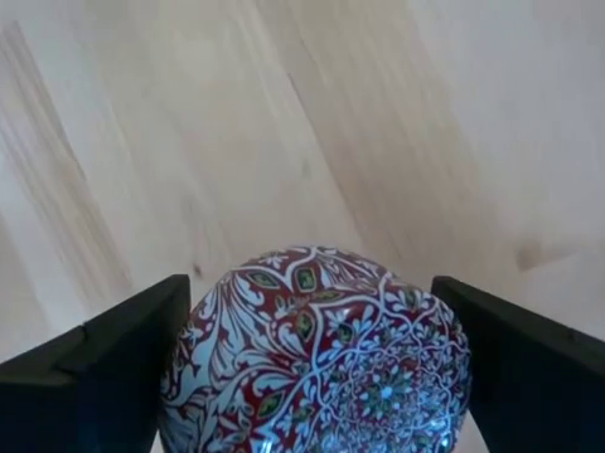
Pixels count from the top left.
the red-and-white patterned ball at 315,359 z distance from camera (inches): 3
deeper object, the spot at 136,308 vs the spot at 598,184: spot at 598,184
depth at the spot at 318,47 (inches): 6
